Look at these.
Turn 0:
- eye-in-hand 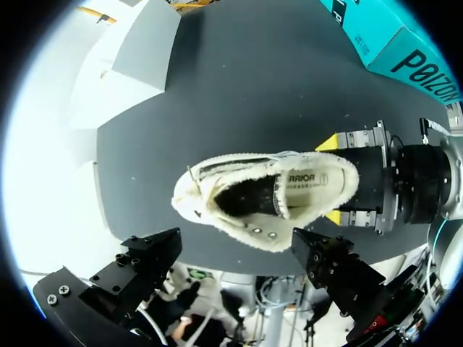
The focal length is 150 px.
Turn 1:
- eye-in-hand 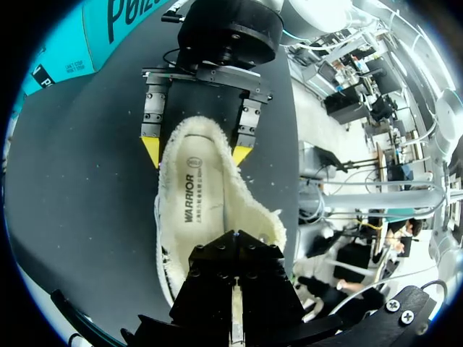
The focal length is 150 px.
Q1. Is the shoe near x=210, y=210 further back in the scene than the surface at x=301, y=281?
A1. Nope.

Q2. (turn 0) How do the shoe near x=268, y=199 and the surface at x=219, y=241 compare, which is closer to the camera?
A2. The shoe near x=268, y=199.

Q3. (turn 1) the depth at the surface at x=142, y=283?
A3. 5.3 inches.

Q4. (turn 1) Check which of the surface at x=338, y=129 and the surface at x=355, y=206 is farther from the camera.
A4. The surface at x=338, y=129.

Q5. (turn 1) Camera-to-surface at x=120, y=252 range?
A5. 5.1 inches.

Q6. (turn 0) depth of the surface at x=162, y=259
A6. 2.9 inches.

